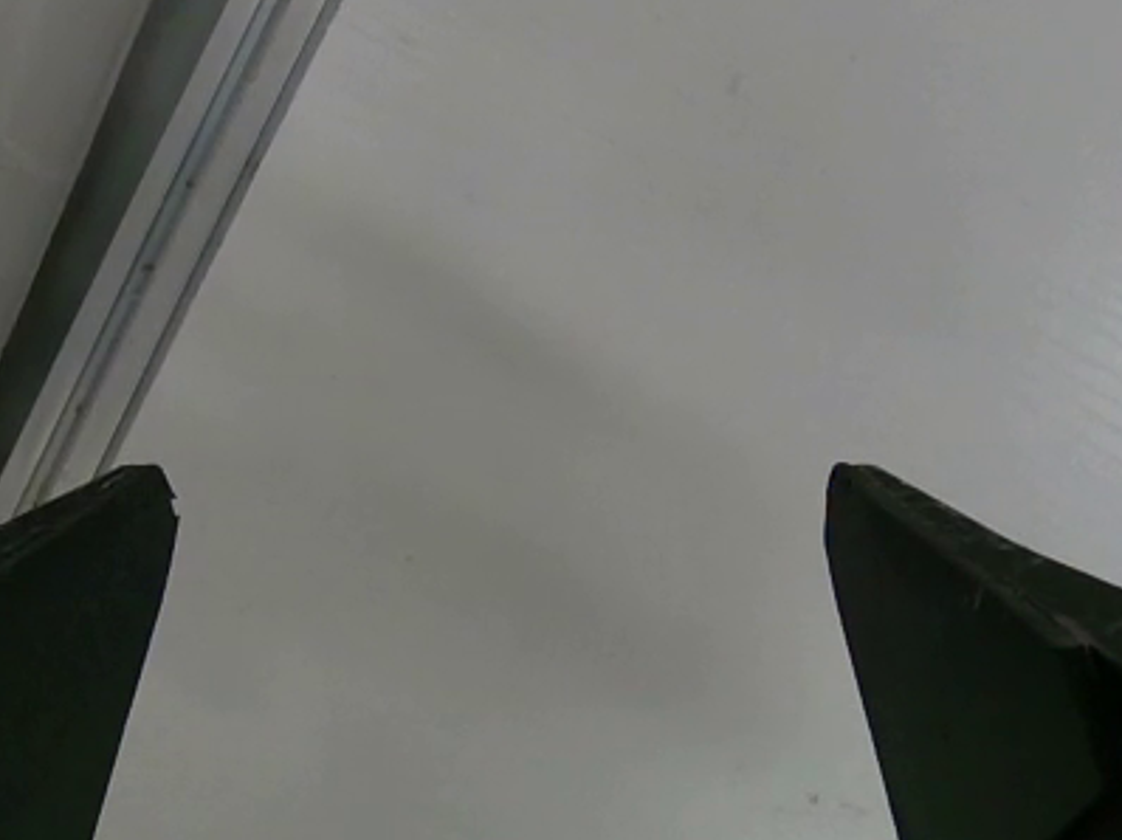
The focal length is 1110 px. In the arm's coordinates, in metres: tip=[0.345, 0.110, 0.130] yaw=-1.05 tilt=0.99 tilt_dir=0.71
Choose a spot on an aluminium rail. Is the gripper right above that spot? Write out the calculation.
Aluminium rail: at (232, 156)
Going straight down, the gripper lands at: (644, 469)
Error right in the image ≈ -0.124 m
Error up in the image ≈ 0.091 m
Image right, in the arm's axes = (cos(yaw), sin(yaw)) = (cos(-1.05), sin(-1.05)) = (0.498, -0.867)
Image up, in the arm's axes = (-sin(yaw), cos(yaw)) = (0.867, 0.498)
Move = error right × image right + error up × image up = -0.124 × (0.498, -0.867) + 0.091 × (0.867, 0.498) = (0.017, 0.153) m
Goal = tip + move = (0.345, 0.110) + (0.017, 0.153) = (0.362, 0.263) m
Length of the move = √(0.017² + 0.153²) = 0.154 m
Lined up (within 0.02 m)? 0.154 ≥ 0.02, so no
